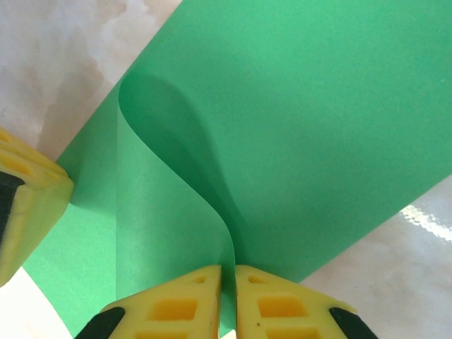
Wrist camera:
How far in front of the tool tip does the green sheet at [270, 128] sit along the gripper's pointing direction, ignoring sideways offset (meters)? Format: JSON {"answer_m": 0.014}
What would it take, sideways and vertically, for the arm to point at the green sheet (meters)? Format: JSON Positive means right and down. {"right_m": 0.013, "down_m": -0.047}
